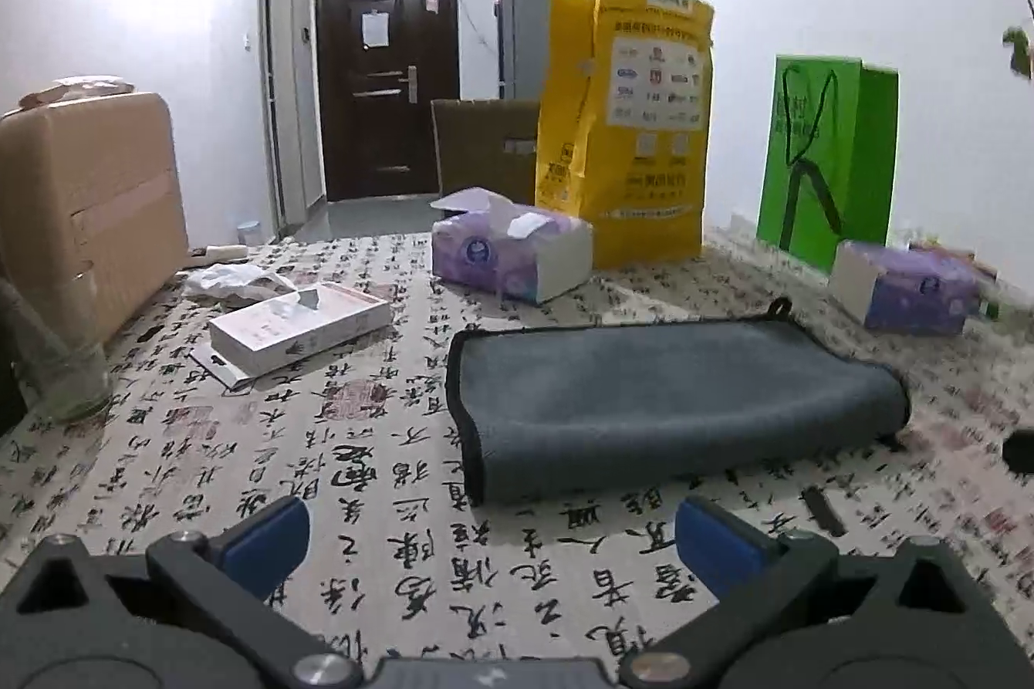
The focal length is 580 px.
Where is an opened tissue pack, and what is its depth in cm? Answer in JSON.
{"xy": [508, 251], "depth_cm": 51.4}
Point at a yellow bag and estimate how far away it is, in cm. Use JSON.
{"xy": [624, 128], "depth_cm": 53.9}
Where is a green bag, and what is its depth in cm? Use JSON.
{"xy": [825, 151], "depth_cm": 59.4}
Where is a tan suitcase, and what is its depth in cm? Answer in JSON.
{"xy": [79, 209], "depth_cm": 38.7}
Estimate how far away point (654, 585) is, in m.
0.23
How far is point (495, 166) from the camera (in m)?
1.26
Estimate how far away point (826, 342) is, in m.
0.45
